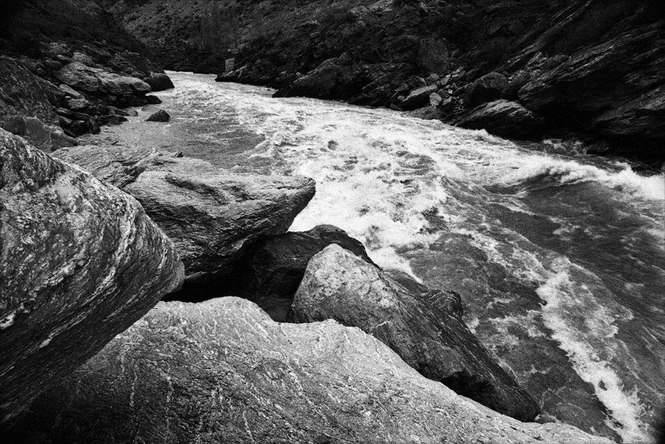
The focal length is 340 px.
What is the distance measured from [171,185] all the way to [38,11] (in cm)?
4432

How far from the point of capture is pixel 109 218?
278 centimetres

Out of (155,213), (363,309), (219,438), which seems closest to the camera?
(219,438)

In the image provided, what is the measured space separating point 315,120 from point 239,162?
31.3 ft

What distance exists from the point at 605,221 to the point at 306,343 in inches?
502

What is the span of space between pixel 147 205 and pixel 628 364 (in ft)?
35.7

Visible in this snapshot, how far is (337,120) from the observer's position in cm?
2397

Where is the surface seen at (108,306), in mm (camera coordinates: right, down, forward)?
(-1932, 726, 2889)

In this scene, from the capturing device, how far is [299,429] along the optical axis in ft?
11.4

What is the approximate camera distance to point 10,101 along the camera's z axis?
40.2ft

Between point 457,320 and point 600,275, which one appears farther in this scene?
point 600,275

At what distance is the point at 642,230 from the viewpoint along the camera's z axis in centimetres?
1159

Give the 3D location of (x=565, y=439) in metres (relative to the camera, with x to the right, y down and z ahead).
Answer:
(2.74, 2.56, 3.94)

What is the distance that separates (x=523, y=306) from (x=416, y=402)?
602 centimetres

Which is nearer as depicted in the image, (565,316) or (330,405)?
(330,405)

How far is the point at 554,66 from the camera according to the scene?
2208cm

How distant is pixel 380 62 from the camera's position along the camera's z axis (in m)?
34.7

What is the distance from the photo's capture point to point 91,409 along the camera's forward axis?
336cm

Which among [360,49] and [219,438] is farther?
[360,49]

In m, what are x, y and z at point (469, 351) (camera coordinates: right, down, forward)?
(2.56, 2.41, 6.26)

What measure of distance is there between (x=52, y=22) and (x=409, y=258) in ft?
149

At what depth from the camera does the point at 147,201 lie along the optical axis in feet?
24.2

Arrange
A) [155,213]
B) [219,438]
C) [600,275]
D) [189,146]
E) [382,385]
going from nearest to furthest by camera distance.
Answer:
[219,438] < [382,385] < [155,213] < [600,275] < [189,146]
